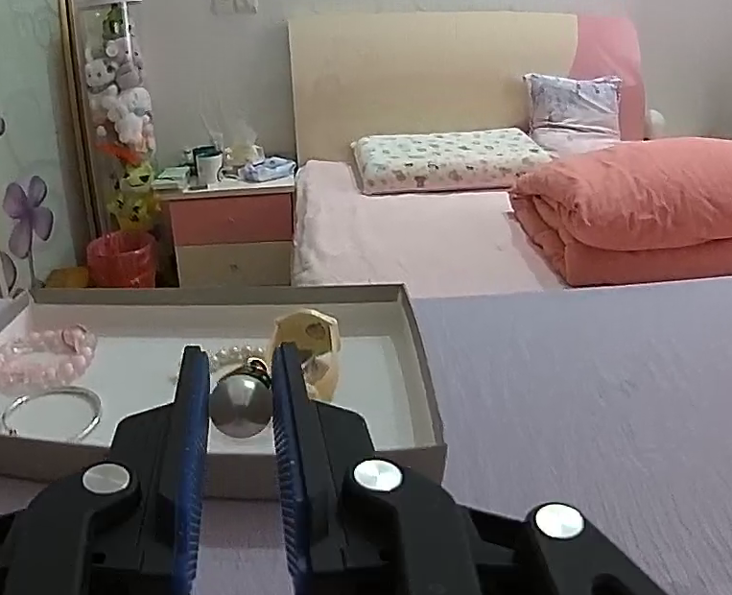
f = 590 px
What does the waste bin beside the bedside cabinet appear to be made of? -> It appears to be made of translucent red plastic.
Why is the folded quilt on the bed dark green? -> The folded quilt is not dark green; it is a coral pink colour.
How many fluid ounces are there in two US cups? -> Two US cups contain 16 US fluid ounces.
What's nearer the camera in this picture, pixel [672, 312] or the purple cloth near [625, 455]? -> purple cloth near [625, 455]
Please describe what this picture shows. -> A black gripper with blue-edged jaws holds a round grey ornament above a shallow box of jewellery, with a bed, a bedside cabinet and a clear column of soft toys in the background.
